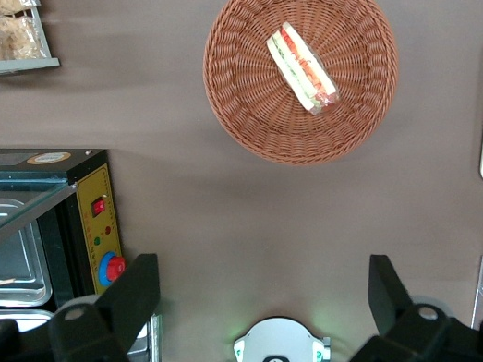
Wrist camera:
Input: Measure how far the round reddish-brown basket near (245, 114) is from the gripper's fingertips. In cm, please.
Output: Around 44.8 cm, I'd say.
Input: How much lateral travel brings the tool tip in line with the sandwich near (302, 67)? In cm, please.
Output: Something like 2.7 cm right.
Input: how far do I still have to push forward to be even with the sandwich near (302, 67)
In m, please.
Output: 0.355 m or so.
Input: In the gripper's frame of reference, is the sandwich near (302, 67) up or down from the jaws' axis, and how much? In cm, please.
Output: Move the gripper 10.2 cm up.
